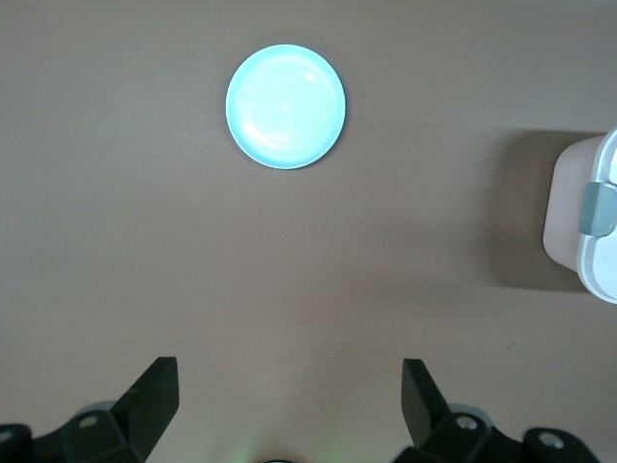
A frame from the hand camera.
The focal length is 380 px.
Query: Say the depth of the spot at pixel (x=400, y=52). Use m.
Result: 0.586
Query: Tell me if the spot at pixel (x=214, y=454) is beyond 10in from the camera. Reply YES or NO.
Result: YES.
